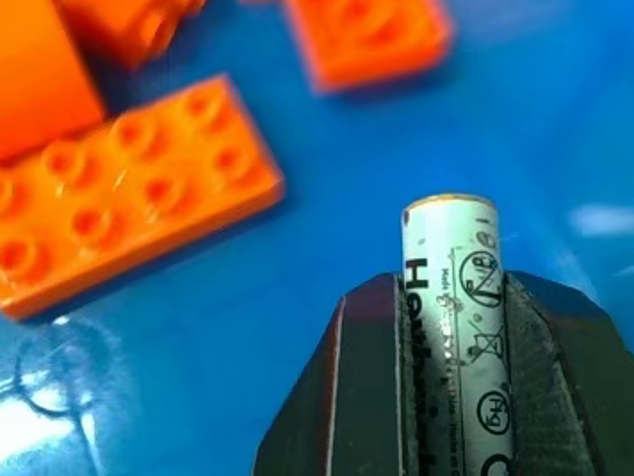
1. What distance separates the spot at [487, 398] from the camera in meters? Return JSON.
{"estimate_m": 0.086}
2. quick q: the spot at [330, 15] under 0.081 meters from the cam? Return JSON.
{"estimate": false}
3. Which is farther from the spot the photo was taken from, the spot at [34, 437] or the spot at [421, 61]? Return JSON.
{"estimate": "spot at [421, 61]"}
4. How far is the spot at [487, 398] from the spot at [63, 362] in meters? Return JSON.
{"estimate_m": 0.094}
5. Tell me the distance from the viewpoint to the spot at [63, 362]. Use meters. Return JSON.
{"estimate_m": 0.145}
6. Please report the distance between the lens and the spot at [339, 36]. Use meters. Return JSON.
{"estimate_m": 0.171}
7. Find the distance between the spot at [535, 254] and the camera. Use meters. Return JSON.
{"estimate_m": 0.156}
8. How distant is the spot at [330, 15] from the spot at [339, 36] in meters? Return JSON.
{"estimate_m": 0.007}
